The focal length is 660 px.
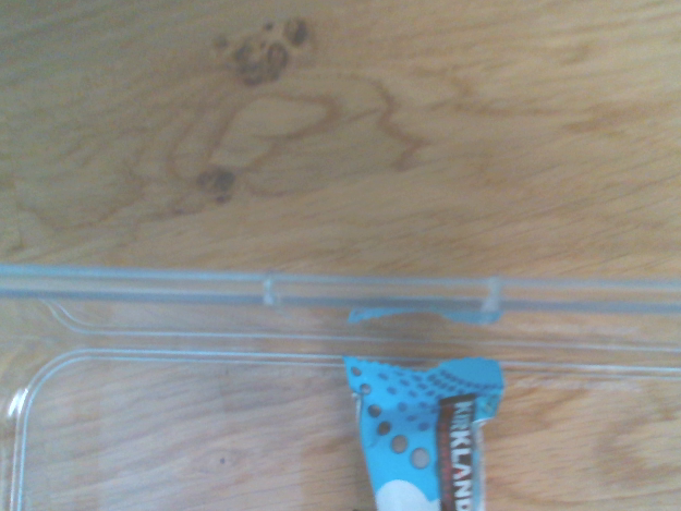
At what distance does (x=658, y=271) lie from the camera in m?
0.183

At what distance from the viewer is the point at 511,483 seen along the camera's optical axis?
7.22 inches

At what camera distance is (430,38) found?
19.4 cm

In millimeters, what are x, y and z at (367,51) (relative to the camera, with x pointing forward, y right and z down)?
(196, 8, -61)

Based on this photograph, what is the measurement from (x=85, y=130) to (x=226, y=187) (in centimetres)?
4.8

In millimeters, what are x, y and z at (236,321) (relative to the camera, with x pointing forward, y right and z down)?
(198, -31, 20)

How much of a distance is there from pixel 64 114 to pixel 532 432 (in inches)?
6.63

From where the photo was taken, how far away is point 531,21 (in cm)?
19.1

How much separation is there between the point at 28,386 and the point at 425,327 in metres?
0.123

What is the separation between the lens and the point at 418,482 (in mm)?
161

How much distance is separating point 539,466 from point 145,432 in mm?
114

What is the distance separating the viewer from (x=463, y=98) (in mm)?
192

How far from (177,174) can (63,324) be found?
2.27 inches

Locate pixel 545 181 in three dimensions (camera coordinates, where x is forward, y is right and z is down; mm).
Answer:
(188, 58, -21)

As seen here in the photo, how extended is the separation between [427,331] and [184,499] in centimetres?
8.7

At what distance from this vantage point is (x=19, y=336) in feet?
0.678

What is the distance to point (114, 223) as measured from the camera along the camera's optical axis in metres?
0.204

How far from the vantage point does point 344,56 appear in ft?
0.646

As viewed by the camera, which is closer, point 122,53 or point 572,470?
point 572,470

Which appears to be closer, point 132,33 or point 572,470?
point 572,470
